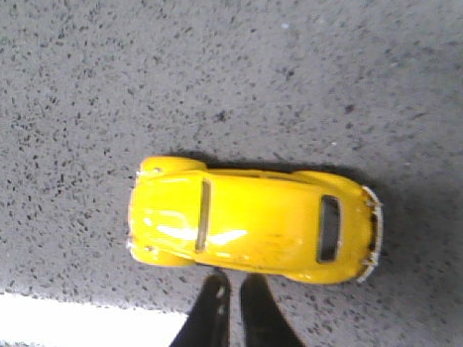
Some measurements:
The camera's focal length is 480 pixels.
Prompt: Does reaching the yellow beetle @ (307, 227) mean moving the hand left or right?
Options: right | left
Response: right

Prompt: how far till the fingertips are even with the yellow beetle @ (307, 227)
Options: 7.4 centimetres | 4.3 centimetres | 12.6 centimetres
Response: 7.4 centimetres

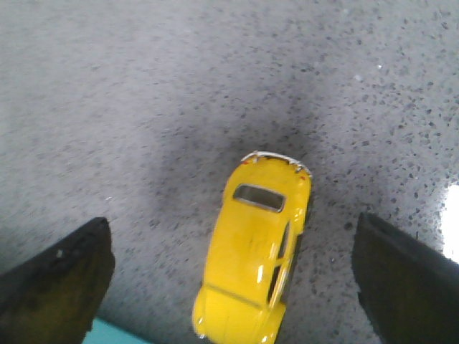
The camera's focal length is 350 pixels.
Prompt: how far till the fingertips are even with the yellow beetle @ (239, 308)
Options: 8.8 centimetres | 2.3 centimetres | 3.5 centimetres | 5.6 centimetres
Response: 3.5 centimetres

